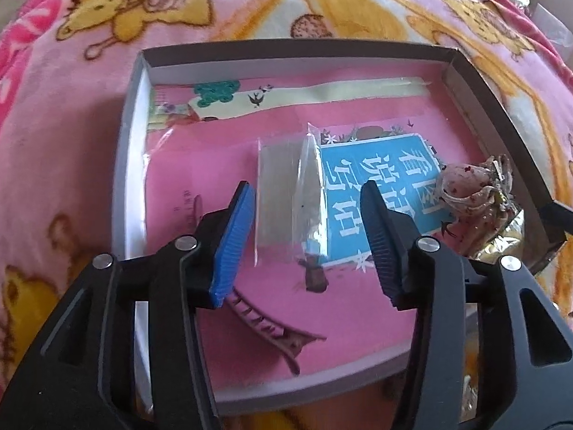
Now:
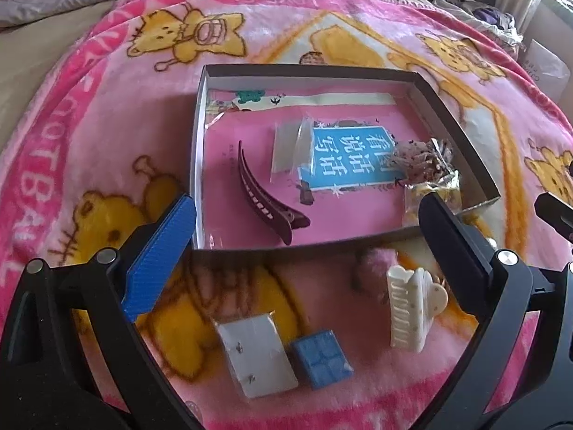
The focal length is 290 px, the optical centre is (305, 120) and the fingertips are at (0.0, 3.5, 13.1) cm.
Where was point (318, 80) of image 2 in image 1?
[321, 62]
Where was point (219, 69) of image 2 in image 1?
[167, 54]
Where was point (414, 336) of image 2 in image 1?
out of view
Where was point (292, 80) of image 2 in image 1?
[281, 64]
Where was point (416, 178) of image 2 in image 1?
[474, 227]
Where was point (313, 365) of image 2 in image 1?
out of view
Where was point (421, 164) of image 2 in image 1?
[482, 206]
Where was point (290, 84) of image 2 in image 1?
[278, 70]
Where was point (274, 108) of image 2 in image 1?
[255, 112]
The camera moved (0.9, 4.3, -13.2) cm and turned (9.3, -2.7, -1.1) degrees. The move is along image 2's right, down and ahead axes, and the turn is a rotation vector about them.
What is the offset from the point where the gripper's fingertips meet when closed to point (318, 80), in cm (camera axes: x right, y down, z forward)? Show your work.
In image 1: (321, 62)
Lens distortion: small
Without the rotation = (321, 62) rotated by (-9.3, 2.7, 1.1) degrees = (335, 110)
Disparity in y = 110 - 80 = 30 px
Pixels from centre = 110 - 120 = -10 px
Depth = (focal length * move down - pixels from centre * move ahead) / disparity = (290 * 4.3 - (-10) * (-13.2)) / 30 = (1247 - 132) / 30 = 1115 / 30 = 37.2 cm
Right of the camera = (x - centre x) * depth / focal length = (318 - 305) * 37.2 / 290 = 1.7 cm
Down from the camera = (y - centre y) * depth / focal length = (80 - 120) * 37.2 / 290 = -5.1 cm
From the fingertips = (right, down, depth) - fingertips = (1.7, -5.1, 37.2) - (0.0, 3.5, 13.1) = (1.7, -8.6, 24.1) cm
Between the fingers? no
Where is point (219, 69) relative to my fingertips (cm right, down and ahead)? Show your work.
In image 1: (167, 54)
Lens distortion: too large to triangulate
Estimated depth: about 33.7 cm
Right of the camera: about -10.4 cm
Down from the camera: about -6.2 cm
From the fingertips = (right, down, depth) - fingertips = (-10.4, -6.2, 33.7) - (0.0, 3.5, 13.1) = (-10.4, -9.7, 20.6) cm
Between the fingers? no
